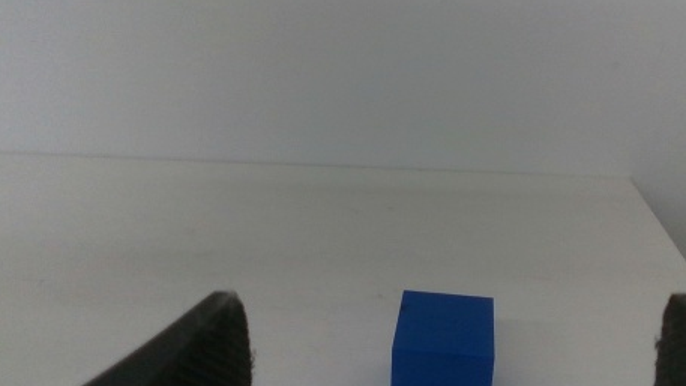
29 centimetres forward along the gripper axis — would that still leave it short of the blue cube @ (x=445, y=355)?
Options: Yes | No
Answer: No
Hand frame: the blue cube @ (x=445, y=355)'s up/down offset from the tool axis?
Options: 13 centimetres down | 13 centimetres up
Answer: 13 centimetres down
